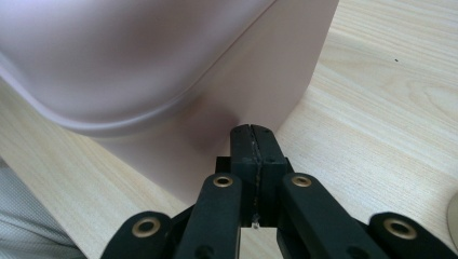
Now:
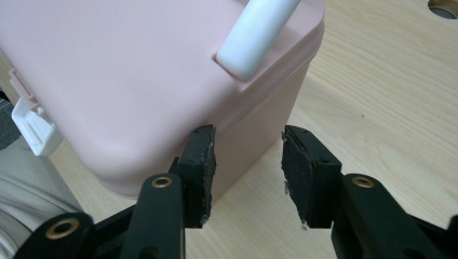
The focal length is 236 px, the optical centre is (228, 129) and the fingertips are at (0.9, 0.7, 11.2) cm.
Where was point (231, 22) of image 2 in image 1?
out of view
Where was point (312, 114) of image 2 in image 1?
[336, 67]
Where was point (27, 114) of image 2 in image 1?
out of view
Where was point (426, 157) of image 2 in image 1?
out of view
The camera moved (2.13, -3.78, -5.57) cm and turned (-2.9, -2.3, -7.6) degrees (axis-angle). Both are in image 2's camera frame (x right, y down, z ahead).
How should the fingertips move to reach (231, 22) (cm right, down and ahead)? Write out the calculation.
Match in image 1: out of view, so can't triangulate
Estimated depth ~ 9.8 cm
Right of the camera = (x - centre x) * depth / focal length = (231 - 228) * 9.8 / 236 = 0.1 cm
Down from the camera = (y - centre y) * depth / focal length = (22 - 129) * 9.8 / 236 = -4.4 cm
From the fingertips = (right, down, depth) - fingertips = (0.1, -4.4, 9.8) - (0.9, 0.7, 11.2) = (-0.8, -5.1, -1.4) cm
Would the fingertips close on that exact spot? no
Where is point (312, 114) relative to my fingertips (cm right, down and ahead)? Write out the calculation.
Match in image 1: (336, 67)
Lens distortion: small
Corrected for the turn = (336, 67) rotated by (2.9, 2.3, 7.6) degrees = (358, 69)
Shift in x = 358 - 312 = 46 px
Pixels from centre = 358 - 228 = 130 px
Depth = (focal length * move right - pixels from centre * move ahead) / shift = (236 * 2.13 - 130 * (-5.57)) / 46 = (502.68 - (-724.1)) / 46 = 1226.78 / 46 = 26.7 cm
Right of the camera = (x - centre x) * depth / focal length = (312 - 228) * 26.7 / 236 = 9.5 cm
Down from the camera = (y - centre y) * depth / focal length = (114 - 129) * 26.7 / 236 = -1.7 cm
From the fingertips = (right, down, depth) - fingertips = (9.5, -1.7, 26.7) - (0.9, 0.7, 11.2) = (8.6, -2.4, 15.5) cm
Would the fingertips close on that exact spot? no
